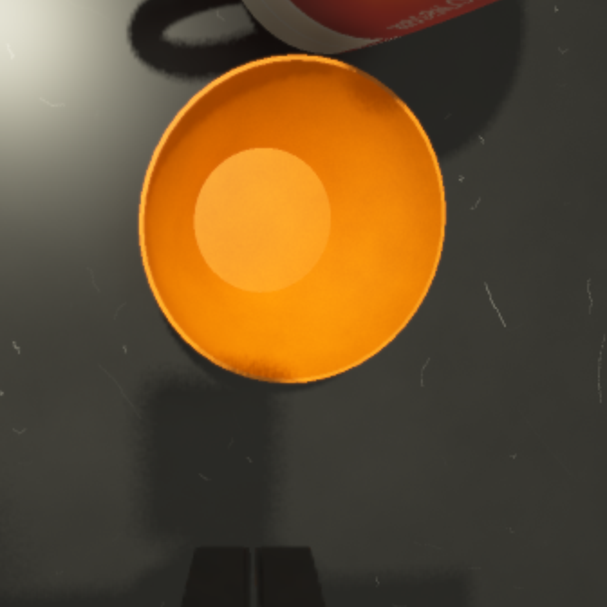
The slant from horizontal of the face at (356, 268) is 57 degrees.
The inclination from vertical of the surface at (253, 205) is 90 degrees.
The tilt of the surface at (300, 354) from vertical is 24 degrees.
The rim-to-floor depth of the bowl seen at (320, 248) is 3.8 centimetres.
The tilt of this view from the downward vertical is 23 degrees.
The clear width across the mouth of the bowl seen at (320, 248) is 9.0 centimetres.
